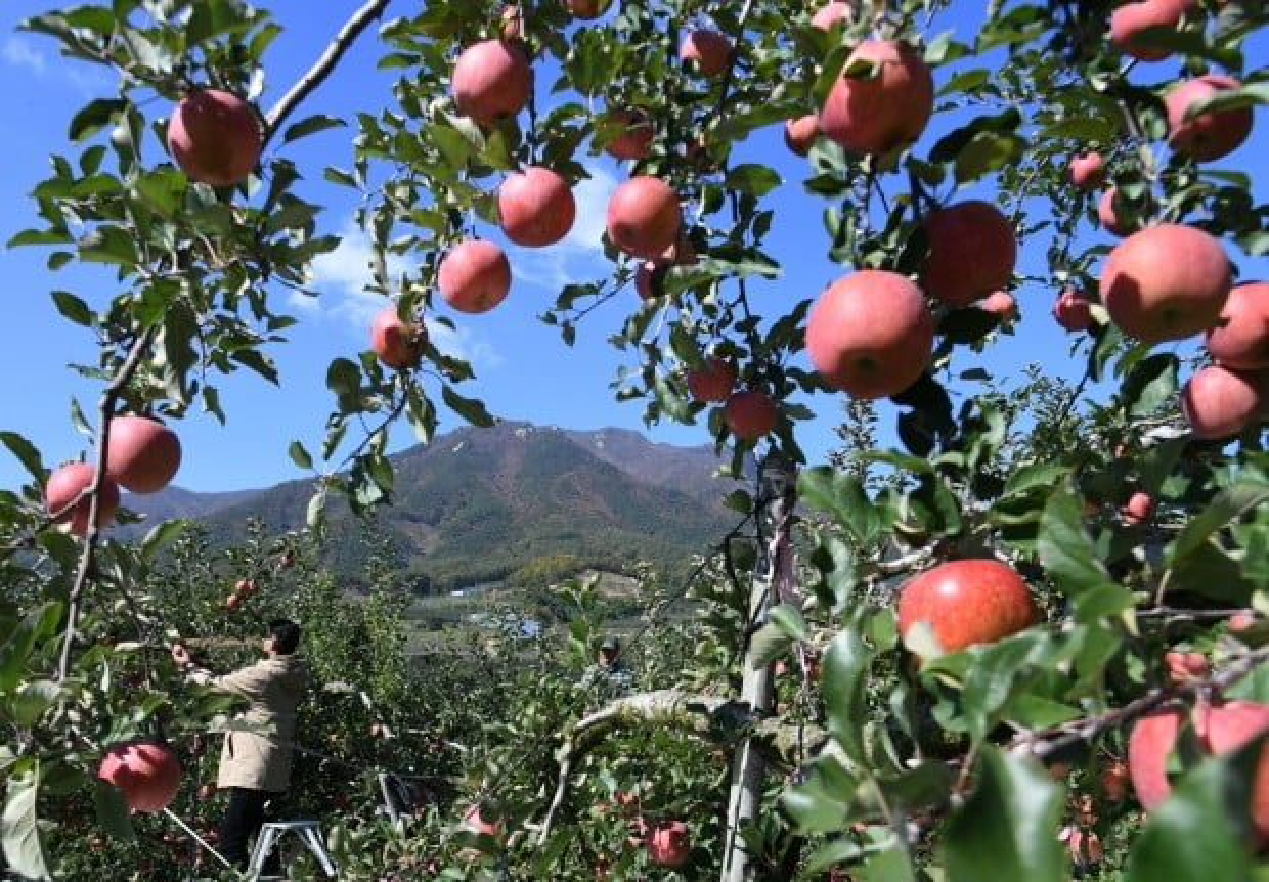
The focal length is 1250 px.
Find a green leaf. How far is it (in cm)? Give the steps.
Location: (846, 688)
Edges: (848, 625), (848, 756)
Size in the image = 756 - 625 = 131 px
Physical size: about 8.6 cm
Depth = focal length * physical size / size in the image = 1250 * 8.6 / 131 = 82.1 cm
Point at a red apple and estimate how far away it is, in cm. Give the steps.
Location: (967, 602)
Edges: (899, 604), (1032, 602)
Size in the image = sqrt((1032 - 899)^2 + (604 - 602)^2) = 133 px
Physical size: about 9.7 cm
Depth = focal length * physical size / size in the image = 1250 * 9.7 / 133 = 91.2 cm
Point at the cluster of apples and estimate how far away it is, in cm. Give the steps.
Location: (123, 469)
Edges: (50, 514), (174, 432)
Size in the image = sqrt((174 - 50)^2 + (514 - 432)^2) = 149 px
Physical size: about 16.3 cm
Depth = focal length * physical size / size in the image = 1250 * 16.3 / 149 = 136.7 cm
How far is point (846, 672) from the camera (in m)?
0.815
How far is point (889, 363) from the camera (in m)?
1.003
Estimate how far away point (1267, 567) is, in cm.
83.7
